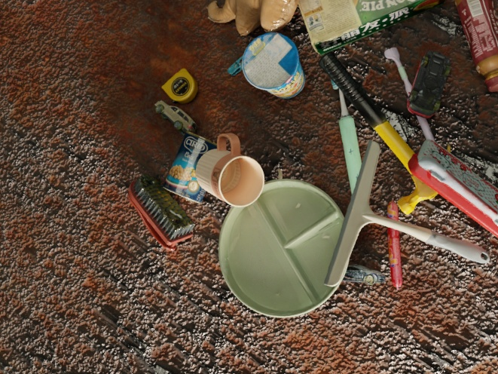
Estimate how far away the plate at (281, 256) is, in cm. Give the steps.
Opposite edges: (281, 179), (281, 318)
Physical size across the line of sight ≈ 23.1 cm
Size in the image = 318 - 179 = 139 px
Focal length ≈ 690 px
Distance from the camera = focal length · physical size / size in the image = 690 · 23.1 / 139 = 114.7 cm
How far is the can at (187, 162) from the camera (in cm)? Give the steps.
Opposite edges: (204, 137), (180, 196)
Physical size across the line of sight ≈ 11.2 cm
Size in the image = √((204 - 180)² + (196 - 137)²) = 64 px
Distance from the camera = focal length · physical size / size in the image = 690 · 11.2 / 64 = 120.7 cm
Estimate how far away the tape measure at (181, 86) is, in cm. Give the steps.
Opposite edges: (172, 76), (192, 100)
Physical size across the line of sight ≈ 5.8 cm
Size in the image = √((192 - 172)² + (100 - 76)²) = 31 px
Distance from the camera = focal length · physical size / size in the image = 690 · 5.8 / 31 = 129.1 cm
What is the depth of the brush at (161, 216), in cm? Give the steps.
Opposite edges: (135, 179), (183, 242)
Physical size across the line of sight ≈ 14.2 cm
Size in the image = √((183 - 135)² + (242 - 179)²) = 79 px
Distance from the camera = focal length · physical size / size in the image = 690 · 14.2 / 79 = 124.0 cm
